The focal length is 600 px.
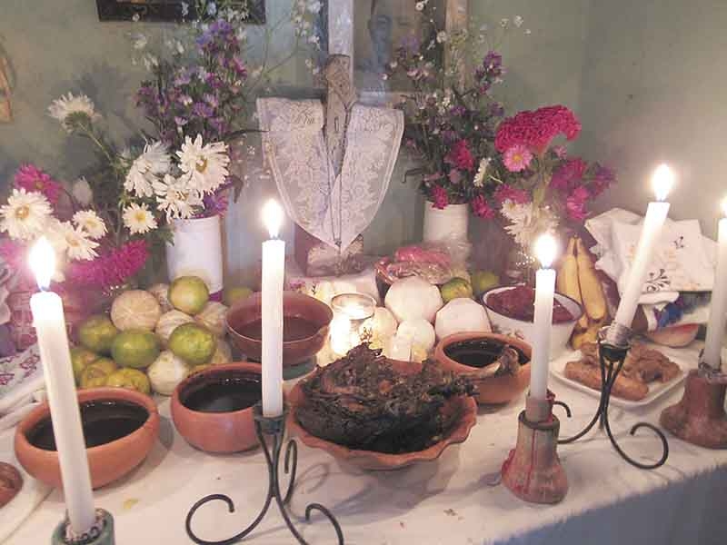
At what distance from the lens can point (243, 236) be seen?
1.26 meters

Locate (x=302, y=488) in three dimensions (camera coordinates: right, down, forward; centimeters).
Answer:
(-8, 27, 74)

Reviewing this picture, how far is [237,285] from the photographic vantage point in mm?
1284

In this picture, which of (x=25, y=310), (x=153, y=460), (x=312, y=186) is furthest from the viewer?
(x=312, y=186)

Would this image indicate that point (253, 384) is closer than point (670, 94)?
Yes

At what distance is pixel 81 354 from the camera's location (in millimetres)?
915

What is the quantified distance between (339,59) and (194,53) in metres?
0.27

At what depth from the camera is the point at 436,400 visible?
27.9 inches

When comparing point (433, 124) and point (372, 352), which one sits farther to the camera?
point (433, 124)

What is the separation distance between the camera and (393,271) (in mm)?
1170

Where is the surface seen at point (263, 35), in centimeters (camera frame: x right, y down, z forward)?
(-19, -46, 116)

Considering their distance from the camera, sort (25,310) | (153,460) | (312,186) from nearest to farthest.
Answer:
(153,460) < (25,310) < (312,186)

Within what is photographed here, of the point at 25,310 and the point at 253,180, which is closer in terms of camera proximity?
the point at 25,310

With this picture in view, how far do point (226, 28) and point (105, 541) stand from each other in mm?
787

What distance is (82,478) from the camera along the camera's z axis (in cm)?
48

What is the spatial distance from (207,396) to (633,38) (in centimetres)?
115

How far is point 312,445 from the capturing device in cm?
68

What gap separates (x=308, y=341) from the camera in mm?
927

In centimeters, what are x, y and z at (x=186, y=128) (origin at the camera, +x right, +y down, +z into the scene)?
(-30, -24, 101)

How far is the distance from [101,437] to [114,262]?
13.3 inches

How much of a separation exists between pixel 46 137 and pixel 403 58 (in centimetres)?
69

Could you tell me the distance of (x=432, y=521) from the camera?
0.69 m

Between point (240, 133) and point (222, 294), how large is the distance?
0.99 feet
